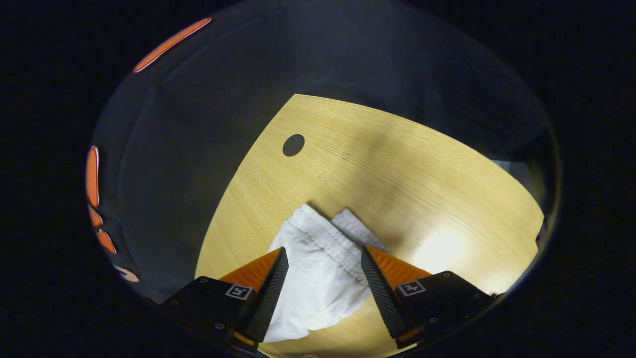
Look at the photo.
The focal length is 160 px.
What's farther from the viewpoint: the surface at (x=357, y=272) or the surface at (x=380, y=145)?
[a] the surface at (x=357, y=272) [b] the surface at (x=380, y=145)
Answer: b
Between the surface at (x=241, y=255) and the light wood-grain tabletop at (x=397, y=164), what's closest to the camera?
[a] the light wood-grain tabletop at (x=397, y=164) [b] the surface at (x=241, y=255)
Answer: a
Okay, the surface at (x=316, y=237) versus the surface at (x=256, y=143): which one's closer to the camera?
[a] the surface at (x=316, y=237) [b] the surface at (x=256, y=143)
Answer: a
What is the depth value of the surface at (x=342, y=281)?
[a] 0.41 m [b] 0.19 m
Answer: b
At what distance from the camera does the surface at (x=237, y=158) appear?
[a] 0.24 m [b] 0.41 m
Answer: b
